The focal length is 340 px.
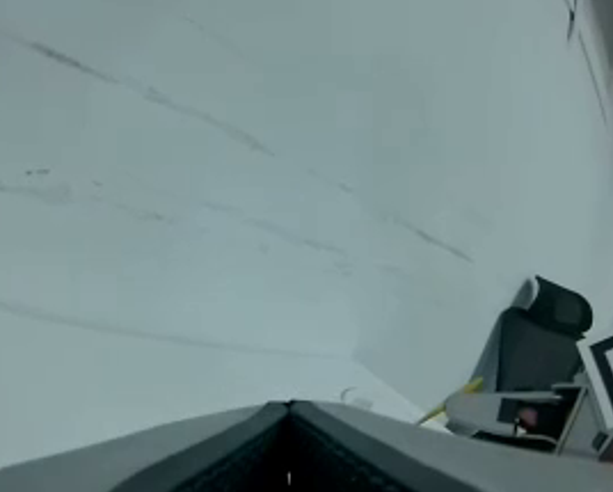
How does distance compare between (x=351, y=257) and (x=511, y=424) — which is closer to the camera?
(x=511, y=424)

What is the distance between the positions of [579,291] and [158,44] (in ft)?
7.88

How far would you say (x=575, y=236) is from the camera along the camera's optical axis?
1.50m

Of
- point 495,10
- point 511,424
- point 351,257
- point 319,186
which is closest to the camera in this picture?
point 511,424

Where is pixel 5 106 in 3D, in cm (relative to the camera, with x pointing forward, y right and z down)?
(29.3, -33.5, -15.4)

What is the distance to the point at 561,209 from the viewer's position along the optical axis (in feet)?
4.21

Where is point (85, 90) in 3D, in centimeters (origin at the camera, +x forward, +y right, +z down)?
(34.0, -25.8, -18.1)

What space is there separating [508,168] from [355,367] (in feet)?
2.38

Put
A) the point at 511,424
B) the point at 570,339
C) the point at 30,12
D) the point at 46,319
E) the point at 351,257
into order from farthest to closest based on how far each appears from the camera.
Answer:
the point at 570,339
the point at 351,257
the point at 46,319
the point at 30,12
the point at 511,424

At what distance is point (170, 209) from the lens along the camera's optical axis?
1.437 ft

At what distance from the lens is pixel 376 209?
655mm

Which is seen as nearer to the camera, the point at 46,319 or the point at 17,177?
the point at 17,177

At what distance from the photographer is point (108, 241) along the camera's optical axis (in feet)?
1.32

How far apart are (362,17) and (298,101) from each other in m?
0.20

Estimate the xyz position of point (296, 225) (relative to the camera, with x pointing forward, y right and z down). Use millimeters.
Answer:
(559, -17, -34)

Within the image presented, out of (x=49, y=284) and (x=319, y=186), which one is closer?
(x=49, y=284)

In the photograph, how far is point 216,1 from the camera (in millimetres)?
390

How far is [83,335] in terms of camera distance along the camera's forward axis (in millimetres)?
377

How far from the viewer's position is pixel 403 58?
1.950 ft

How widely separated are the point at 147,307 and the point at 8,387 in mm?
223

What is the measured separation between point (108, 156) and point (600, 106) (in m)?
2.13

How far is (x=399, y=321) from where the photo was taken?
2.626 feet

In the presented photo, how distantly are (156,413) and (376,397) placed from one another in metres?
0.40
